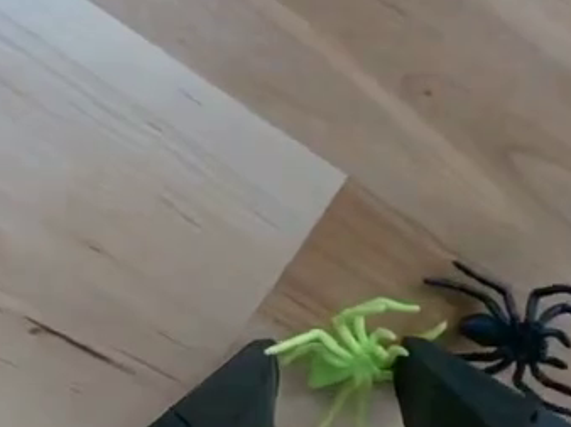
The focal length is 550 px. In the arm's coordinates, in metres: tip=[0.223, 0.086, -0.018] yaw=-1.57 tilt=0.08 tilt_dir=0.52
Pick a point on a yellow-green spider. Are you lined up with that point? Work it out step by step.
Yellow-green spider: pixel (353, 351)
Where the gripper would land: (344, 361)
Offset right in the image: about 0.002 m
Offset up in the image: about 0.003 m
Image right, in the arm's axes = (cos(yaw), sin(yaw)) = (cos(-1.57), sin(-1.57)) = (0.001, -1.000)
Image up, in the arm's axes = (-sin(yaw), cos(yaw)) = (1.000, 0.001)
Move = offset right * image right + offset up * image up = 0.002 * (0.001, -1.000) + 0.003 * (1.000, 0.001) = (0.003, -0.002) m
Target = tip + move = (0.223, 0.086) + (0.003, -0.002) = (0.226, 0.084) m
Length of the move = sqrt(0.003^2 + (-0.002)^2) = 0.004 m
Lined up (within 0.02 m)? 0.004 < 0.02, so yes
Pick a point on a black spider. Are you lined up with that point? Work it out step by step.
Black spider: pixel (519, 331)
Where the gripper would land: (344, 361)
Offset right in the image: about 0.033 m
Offset up in the image: about 0.008 m
Image right, in the arm's axes = (cos(yaw), sin(yaw)) = (cos(-1.57), sin(-1.57)) = (0.001, -1.000)
Image up, in the arm's axes = (-sin(yaw), cos(yaw)) = (1.000, 0.001)
Move = offset right * image right + offset up * image up = 0.033 * (0.001, -1.000) + 0.008 * (1.000, 0.001) = (0.008, -0.033) m
Target = tip + move = (0.223, 0.086) + (0.008, -0.033) = (0.231, 0.053) m
Length of the move = sqrt(0.008^2 + (-0.033)^2) = 0.034 m
Lined up (within 0.02 m)? 0.034 >= 0.02, so no
